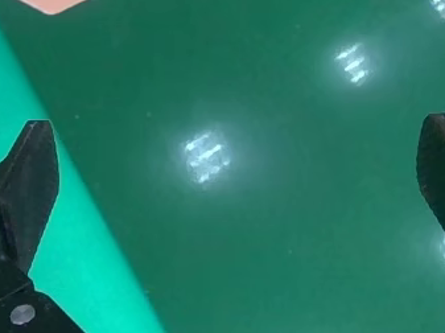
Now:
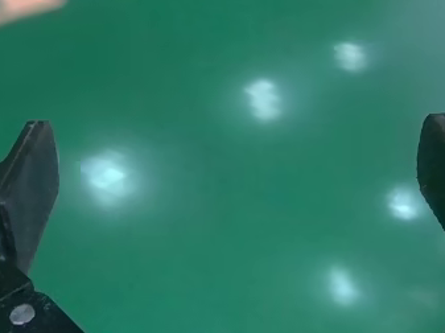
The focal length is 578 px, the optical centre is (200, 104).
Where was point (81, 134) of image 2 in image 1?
[202, 101]
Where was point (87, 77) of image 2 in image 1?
[202, 40]
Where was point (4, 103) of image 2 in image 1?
[123, 74]
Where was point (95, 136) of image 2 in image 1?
[217, 103]
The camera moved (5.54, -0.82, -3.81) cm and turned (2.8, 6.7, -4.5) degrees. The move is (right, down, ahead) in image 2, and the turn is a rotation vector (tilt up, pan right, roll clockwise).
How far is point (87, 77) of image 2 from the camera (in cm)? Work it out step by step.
Match in image 1: (202, 40)
Lens distortion: small
Corrected for the turn = (202, 40) rotated by (-2.8, -6.7, 4.5) degrees = (138, 66)
Shift in x = 138 - 87 = 51 px
Pixels from centre = 138 - 200 = -62 px
Depth = (focal length * move right - pixels from centre * move ahead) / shift = (578 * 5.54 - (-62) * (-3.81)) / 51 = (3202.12 - 236.22) / 51 = 2965.9 / 51 = 58.2 cm
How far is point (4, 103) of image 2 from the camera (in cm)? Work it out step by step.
Match in image 1: (123, 74)
Lens distortion: small
Corrected for the turn = (123, 74) rotated by (-2.8, -6.7, 4.5) degrees = (55, 93)
Shift in x = 55 - 4 = 51 px
Pixels from centre = 55 - 200 = -145 px
Depth = (focal length * move right - pixels from centre * move ahead) / shift = (578 * 5.54 - (-145) * (-3.81)) / 51 = (3202.12 - 552.45) / 51 = 2649.67 / 51 = 52.0 cm
